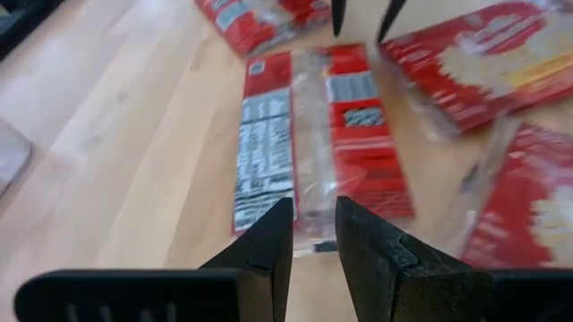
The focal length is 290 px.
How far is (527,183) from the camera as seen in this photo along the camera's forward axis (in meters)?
0.146

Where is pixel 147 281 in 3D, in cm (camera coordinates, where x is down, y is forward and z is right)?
(1.4, 3.5, -1.7)

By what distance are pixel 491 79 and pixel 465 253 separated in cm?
12.5

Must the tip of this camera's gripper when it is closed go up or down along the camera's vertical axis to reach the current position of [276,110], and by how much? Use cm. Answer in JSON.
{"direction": "up", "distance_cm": 5.6}

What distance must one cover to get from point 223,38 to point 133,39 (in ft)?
0.369

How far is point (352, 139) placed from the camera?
0.172 metres

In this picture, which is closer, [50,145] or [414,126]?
[414,126]

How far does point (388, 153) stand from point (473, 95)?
77mm

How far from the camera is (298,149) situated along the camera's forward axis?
17.6cm

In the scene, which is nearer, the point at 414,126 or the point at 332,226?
the point at 332,226

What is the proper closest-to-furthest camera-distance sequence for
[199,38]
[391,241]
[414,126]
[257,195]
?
[391,241], [257,195], [414,126], [199,38]

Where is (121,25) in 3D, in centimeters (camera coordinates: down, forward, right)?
(-16.9, 35.1, -20.5)

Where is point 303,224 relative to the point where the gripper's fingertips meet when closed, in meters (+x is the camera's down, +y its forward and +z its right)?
(0.013, 0.043, -0.002)

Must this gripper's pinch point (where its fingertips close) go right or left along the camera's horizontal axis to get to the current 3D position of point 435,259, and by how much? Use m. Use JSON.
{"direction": "right", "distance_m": 0.021}

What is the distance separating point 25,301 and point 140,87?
10.84 inches

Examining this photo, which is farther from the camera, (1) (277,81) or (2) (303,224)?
(1) (277,81)

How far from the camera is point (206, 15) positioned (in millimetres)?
317

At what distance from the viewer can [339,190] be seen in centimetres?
15.5

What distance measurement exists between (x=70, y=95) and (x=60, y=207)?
0.137m

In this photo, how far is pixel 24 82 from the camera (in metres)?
0.308

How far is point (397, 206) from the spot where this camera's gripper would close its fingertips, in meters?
0.061

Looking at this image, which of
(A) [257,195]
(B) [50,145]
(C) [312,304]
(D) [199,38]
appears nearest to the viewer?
(C) [312,304]

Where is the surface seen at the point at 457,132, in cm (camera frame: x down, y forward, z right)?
(-1.9, 18.0, 10.6)

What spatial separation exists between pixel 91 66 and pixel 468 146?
1.179 feet

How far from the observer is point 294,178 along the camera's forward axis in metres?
0.166

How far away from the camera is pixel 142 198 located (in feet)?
0.648

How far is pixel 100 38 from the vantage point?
0.341 meters
